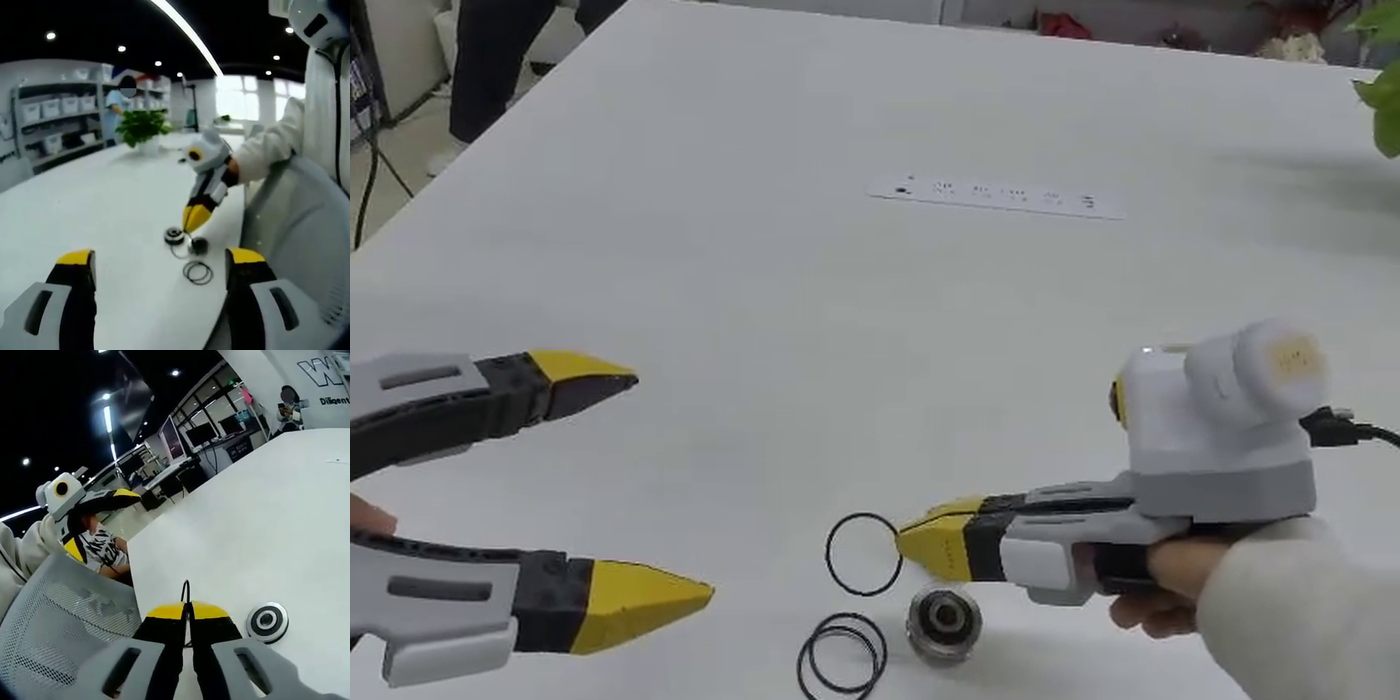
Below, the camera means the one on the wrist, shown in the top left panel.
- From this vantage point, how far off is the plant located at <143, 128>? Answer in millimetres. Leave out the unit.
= 887
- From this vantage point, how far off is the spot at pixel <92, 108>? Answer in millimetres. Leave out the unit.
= 2060
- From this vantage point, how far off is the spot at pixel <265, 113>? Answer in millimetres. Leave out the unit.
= 3993
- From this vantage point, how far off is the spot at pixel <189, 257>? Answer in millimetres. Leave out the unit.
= 262
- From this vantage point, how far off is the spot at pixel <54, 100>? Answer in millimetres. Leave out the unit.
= 1475
